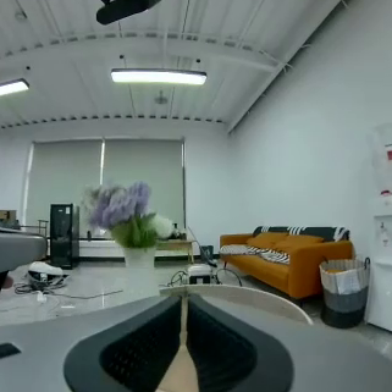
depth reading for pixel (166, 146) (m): 3.8
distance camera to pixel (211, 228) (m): 3.5
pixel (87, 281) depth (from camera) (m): 1.9
